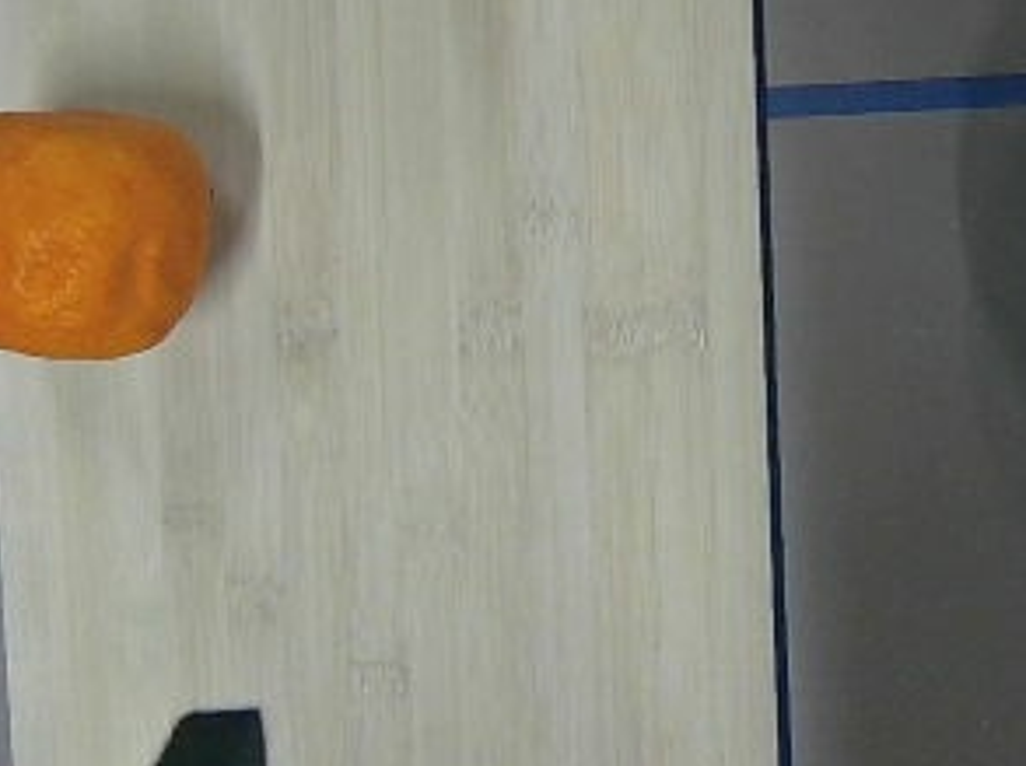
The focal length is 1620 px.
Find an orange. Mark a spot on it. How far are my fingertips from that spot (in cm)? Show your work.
Where the fingertips would meet: at (748, 749), depth ≈ 16.0 cm
Orange: at (71, 211), depth ≈ 43.7 cm
Ahead = object depth − fingertip depth = 43.7 − 16.0 = 27.7 cm
Right of the fingertips ≈ -16.0 cm
Down from the fingertips ≈ -4.6 cm
Distance = √(ahead² + right² + down²) = √(27.7² + (-16.0)² + (-4.6)²) = 32.3 cm
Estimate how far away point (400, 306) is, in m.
0.505
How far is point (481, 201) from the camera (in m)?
0.503
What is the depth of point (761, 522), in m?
0.505
